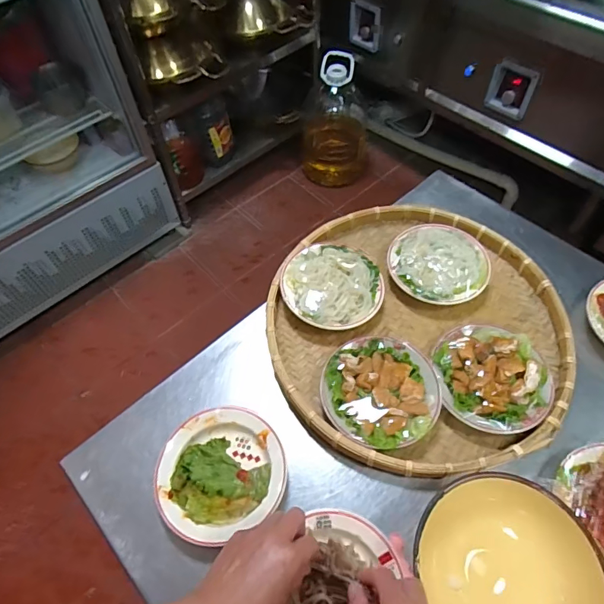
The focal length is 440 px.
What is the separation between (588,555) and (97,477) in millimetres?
530

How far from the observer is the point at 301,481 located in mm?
525

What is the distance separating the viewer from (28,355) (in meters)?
1.299

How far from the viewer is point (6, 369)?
4.179 ft

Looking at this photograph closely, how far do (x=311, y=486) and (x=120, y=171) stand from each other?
1.032m

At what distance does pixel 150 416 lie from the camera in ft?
1.877

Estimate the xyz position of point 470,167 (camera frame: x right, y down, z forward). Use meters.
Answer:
(0.604, -0.481, 1.562)

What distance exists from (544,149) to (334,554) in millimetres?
1266

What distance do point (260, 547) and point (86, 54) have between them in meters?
1.163

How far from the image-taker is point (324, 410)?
0.548m

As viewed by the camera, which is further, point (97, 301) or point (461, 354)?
point (97, 301)

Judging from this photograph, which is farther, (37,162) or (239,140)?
(239,140)

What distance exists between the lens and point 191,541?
18.37 inches

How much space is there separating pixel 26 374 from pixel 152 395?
3.034 ft

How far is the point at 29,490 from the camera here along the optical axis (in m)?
1.166

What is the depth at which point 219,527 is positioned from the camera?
1.570 feet

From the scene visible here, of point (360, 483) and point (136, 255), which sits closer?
point (360, 483)

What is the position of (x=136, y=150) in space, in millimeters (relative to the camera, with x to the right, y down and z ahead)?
(-461, -421, 1213)

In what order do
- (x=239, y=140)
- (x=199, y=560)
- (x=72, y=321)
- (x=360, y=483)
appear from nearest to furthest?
(x=199, y=560) → (x=360, y=483) → (x=72, y=321) → (x=239, y=140)

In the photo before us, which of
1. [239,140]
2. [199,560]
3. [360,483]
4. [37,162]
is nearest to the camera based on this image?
[199,560]

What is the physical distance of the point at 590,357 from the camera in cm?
58.1

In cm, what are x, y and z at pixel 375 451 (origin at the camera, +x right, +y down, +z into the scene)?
(8.6, 17.4, 50.9)

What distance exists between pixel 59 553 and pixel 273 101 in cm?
154.9
